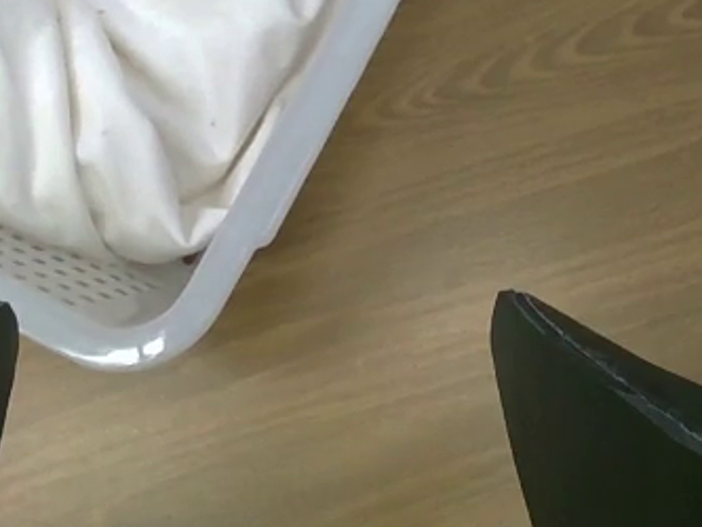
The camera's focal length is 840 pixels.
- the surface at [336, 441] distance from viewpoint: 14.1 inches
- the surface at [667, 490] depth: 3.5 inches
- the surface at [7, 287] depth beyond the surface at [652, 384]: 6.5 inches
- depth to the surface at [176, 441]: 14.3 inches
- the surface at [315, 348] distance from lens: 14.4 inches
